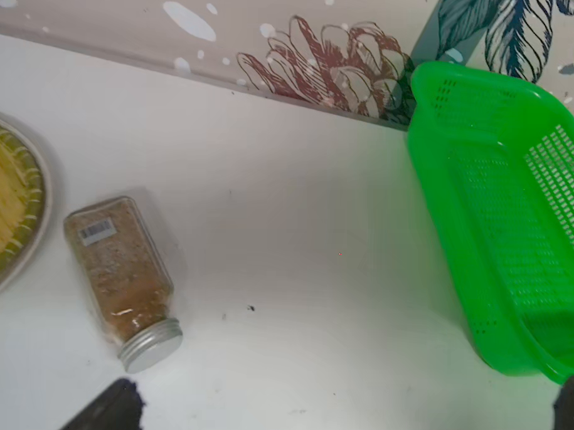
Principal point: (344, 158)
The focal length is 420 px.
1. Using a camera-centered coordinate system with x right, y up, z backward, where is the toppled spice jar, in m?
-0.175, -0.052, -0.310
